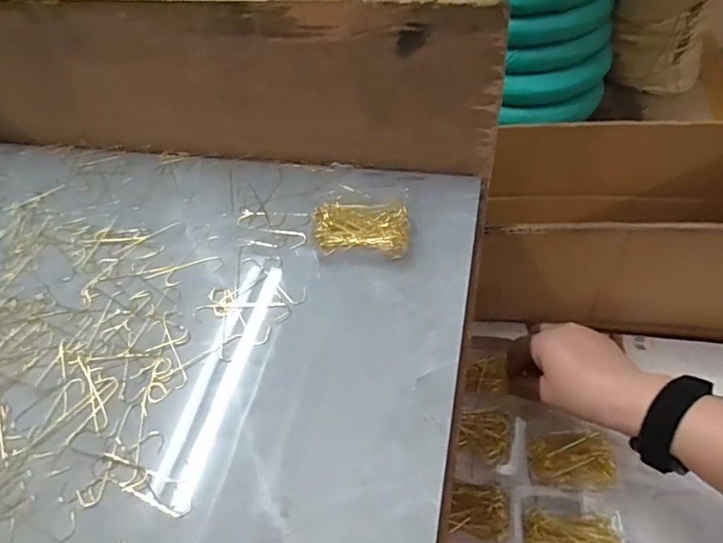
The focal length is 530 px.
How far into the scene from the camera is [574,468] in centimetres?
47.3

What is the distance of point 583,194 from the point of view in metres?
1.16

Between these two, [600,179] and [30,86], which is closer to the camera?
[30,86]

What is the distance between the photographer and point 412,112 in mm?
418

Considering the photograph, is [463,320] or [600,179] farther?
[600,179]

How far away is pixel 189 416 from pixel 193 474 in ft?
0.13

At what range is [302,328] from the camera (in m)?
0.36

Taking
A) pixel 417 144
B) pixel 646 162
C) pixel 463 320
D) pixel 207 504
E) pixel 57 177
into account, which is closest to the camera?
pixel 207 504

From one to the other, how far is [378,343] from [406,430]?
0.200 feet

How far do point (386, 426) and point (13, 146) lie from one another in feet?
1.58

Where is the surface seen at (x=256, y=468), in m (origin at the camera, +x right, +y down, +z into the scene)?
(-0.061, 0.114, 0.305)

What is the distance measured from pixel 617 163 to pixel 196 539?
3.454 feet

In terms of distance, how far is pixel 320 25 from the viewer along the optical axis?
368mm

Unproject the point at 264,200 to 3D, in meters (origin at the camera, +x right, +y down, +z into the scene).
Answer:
(-0.082, -0.060, 0.445)

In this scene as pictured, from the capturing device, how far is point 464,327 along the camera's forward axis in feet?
1.17

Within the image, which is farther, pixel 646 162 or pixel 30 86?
pixel 646 162

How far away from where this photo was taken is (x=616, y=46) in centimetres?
160.9

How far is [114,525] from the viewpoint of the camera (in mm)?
294

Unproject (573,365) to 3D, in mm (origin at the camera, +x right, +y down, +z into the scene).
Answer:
(170, 75, 425)

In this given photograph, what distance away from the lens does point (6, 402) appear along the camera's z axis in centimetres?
35.1

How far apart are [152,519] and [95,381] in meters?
0.11

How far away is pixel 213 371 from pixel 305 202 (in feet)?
0.53

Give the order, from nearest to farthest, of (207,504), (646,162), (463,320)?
(207,504) → (463,320) → (646,162)
